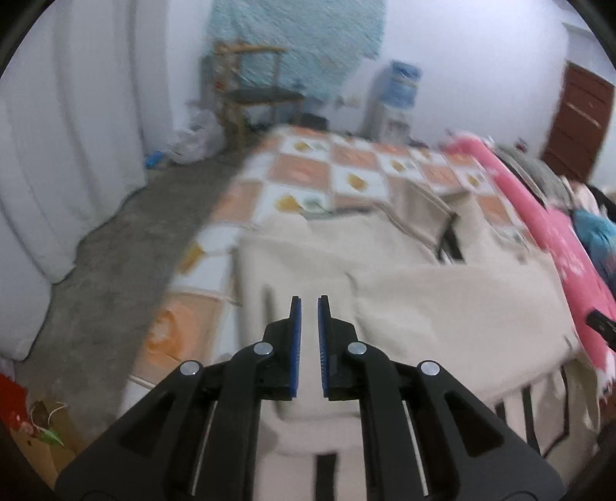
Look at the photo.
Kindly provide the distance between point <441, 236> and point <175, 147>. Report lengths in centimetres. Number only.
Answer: 149.6
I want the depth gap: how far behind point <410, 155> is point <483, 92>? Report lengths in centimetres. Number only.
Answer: 83.3
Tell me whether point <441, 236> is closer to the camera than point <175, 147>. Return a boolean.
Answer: true
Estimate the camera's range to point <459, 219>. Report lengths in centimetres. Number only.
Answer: 27.3
